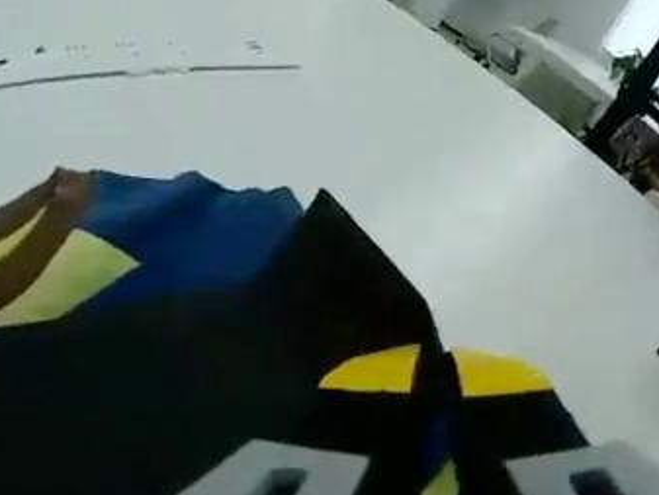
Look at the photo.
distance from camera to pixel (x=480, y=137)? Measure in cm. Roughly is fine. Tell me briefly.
39 cm.

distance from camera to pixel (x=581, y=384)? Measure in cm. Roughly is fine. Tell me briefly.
20 cm.

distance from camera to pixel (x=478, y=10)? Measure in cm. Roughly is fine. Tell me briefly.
401 cm.

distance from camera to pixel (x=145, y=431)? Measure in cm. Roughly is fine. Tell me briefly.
12 cm.

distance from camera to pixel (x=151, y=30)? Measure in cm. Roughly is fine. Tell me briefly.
30 cm.

